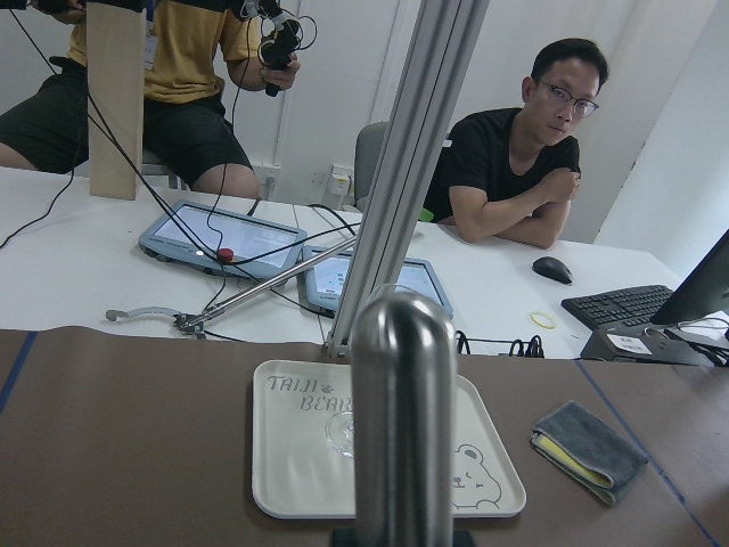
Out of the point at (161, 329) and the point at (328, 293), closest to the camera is the point at (161, 329).
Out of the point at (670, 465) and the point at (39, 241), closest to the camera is the point at (670, 465).
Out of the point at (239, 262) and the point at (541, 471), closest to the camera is the point at (541, 471).
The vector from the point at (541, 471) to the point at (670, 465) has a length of 21.0 cm.
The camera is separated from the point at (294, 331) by 93.9 cm.
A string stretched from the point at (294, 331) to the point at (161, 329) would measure 22.1 cm.
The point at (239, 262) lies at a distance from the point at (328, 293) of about 18.4 cm.
